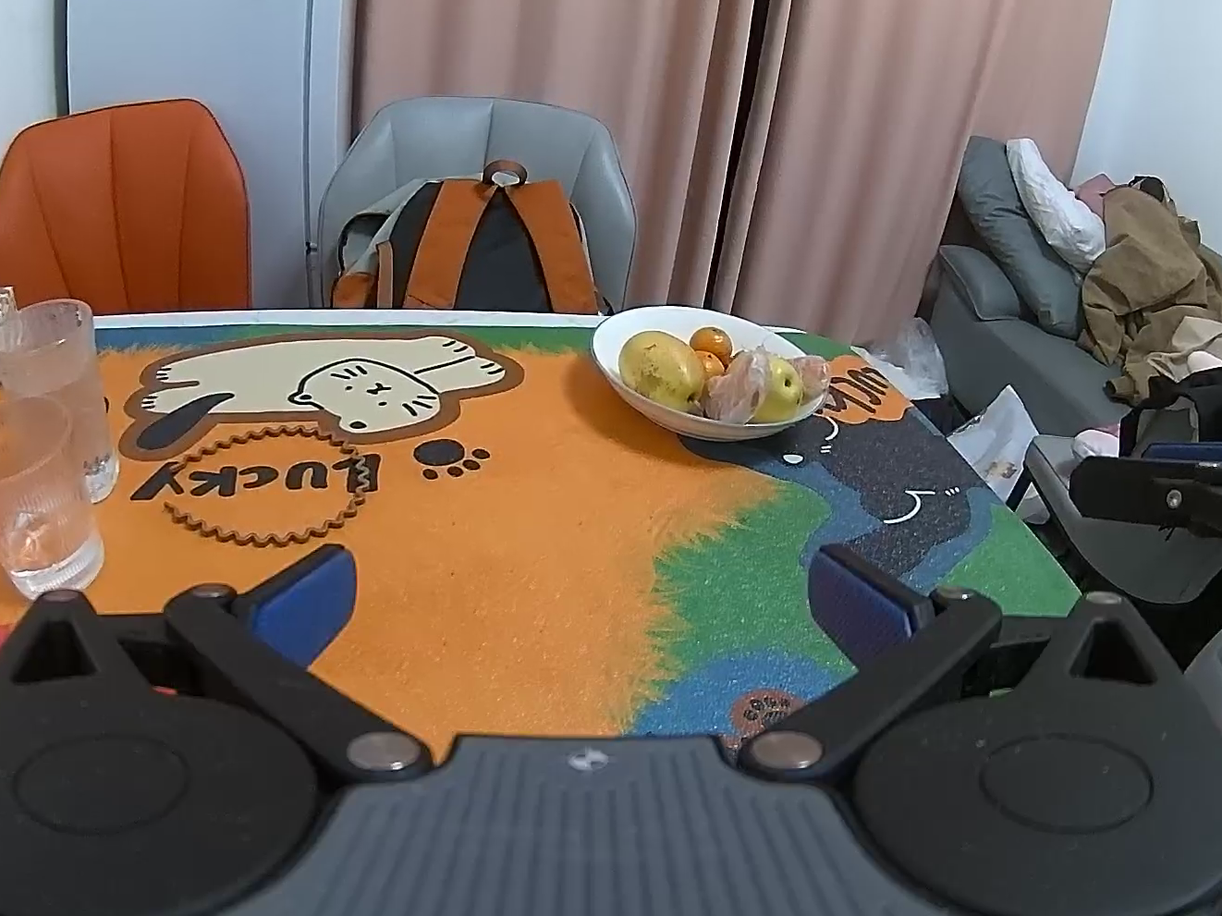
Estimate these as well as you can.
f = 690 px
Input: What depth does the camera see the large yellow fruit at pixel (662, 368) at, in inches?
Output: 20.5 in.
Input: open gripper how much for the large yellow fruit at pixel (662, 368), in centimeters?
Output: 7.0 cm.
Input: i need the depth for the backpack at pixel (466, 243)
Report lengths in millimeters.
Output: 896 mm.
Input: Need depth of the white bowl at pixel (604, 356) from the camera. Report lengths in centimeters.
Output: 56.7 cm.
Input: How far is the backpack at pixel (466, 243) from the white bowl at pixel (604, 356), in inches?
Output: 16.0 in.
